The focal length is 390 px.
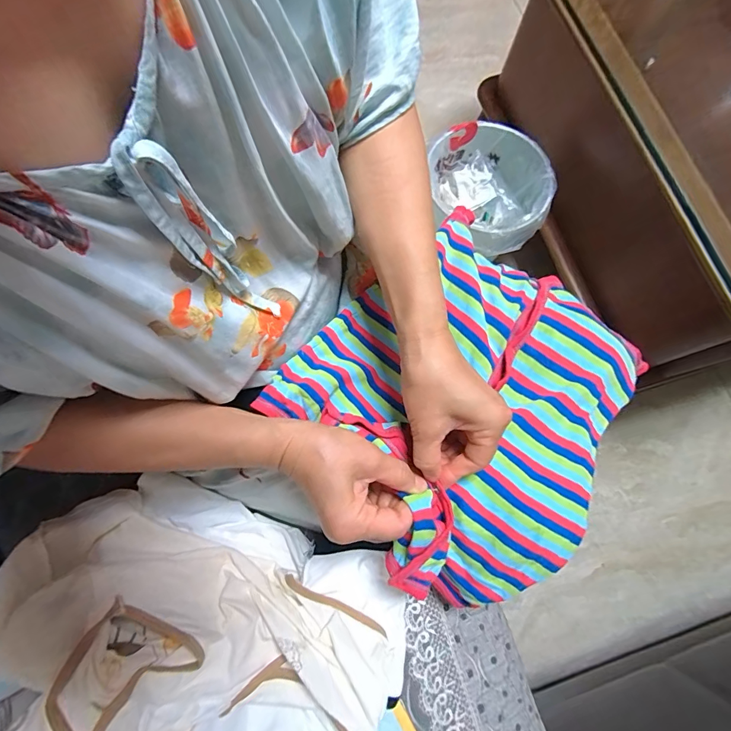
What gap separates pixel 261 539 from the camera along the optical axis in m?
0.398

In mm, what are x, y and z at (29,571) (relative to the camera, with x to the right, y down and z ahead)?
(-270, 166, 304)

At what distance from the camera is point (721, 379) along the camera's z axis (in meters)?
0.872

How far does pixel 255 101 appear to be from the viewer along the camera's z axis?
0.677 ft

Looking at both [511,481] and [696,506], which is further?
[696,506]

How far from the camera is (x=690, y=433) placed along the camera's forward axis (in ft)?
2.757

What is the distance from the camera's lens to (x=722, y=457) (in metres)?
0.848

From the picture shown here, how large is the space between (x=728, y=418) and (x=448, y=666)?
0.889 meters

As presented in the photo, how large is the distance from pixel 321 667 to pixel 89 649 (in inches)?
7.07

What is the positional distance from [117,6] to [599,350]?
0.428 meters

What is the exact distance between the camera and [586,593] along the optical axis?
2.570 feet

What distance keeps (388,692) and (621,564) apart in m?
0.688

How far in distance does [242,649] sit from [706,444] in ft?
3.210

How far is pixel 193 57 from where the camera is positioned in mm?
176

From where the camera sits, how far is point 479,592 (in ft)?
1.165

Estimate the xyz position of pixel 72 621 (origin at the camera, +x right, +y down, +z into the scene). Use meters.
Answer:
(-0.221, 0.193, 0.285)

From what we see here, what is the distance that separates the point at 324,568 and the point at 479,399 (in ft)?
0.762

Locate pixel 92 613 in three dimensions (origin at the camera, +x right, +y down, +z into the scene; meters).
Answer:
(-0.207, 0.187, 0.287)

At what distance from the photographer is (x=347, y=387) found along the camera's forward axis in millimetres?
380

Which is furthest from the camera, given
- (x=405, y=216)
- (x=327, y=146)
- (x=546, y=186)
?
(x=546, y=186)

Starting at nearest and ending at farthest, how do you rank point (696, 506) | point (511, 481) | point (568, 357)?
1. point (511, 481)
2. point (568, 357)
3. point (696, 506)

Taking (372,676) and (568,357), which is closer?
(372,676)

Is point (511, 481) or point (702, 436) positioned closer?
point (511, 481)
